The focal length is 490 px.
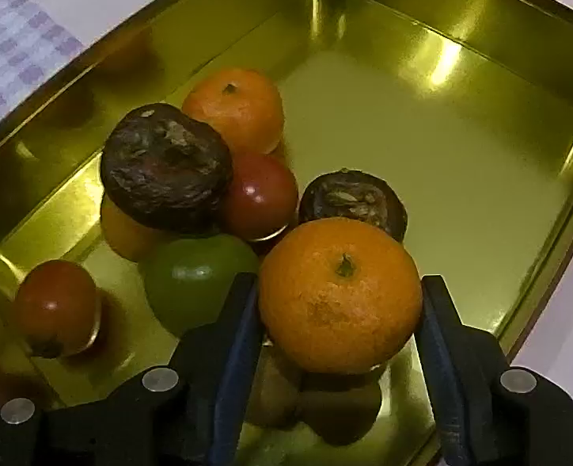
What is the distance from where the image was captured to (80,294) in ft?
0.499

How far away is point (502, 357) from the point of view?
86 mm

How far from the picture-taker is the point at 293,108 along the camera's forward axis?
0.207 m

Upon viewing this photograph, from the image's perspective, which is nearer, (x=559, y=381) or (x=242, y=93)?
(x=559, y=381)

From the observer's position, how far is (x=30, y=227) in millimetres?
191

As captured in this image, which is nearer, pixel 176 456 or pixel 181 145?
pixel 176 456

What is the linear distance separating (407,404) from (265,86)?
0.123 m

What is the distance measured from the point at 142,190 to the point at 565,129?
17.5cm

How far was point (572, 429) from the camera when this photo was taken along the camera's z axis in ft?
0.208

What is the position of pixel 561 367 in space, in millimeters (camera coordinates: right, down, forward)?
(93, 50, 146)

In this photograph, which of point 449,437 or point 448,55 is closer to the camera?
point 449,437

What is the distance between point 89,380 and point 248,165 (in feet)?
0.318

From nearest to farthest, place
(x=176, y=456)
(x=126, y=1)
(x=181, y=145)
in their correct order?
(x=176, y=456), (x=181, y=145), (x=126, y=1)

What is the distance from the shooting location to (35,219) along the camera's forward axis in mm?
193

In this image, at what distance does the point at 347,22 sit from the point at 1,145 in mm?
173

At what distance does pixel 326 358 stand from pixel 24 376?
4.26 inches

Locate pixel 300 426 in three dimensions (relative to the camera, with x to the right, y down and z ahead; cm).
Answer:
(0.3, 6.2, 14.9)

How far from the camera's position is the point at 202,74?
221mm

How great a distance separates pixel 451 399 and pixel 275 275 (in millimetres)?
46

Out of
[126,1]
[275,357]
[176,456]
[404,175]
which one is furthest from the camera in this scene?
[126,1]

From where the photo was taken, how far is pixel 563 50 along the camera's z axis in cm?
17.3

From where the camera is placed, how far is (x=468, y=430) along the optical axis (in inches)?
2.82

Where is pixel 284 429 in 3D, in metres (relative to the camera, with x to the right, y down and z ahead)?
(-0.002, 0.064, 0.149)
